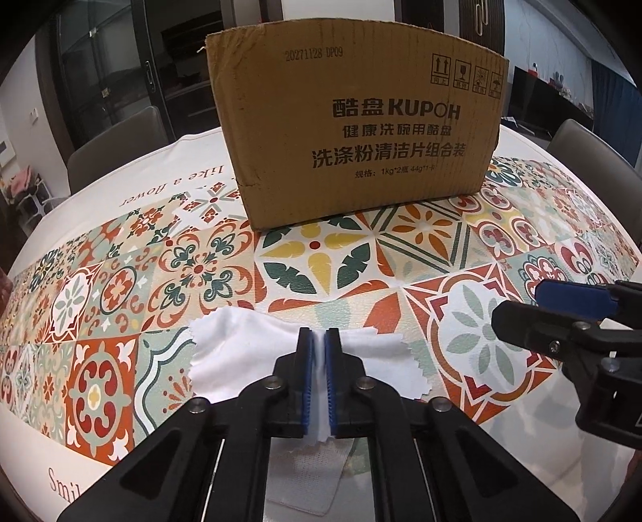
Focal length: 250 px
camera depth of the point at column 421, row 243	172mm
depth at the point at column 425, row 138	151mm
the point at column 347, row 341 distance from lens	125mm
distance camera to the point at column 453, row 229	181mm
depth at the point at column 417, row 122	139mm
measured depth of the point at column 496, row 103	128mm
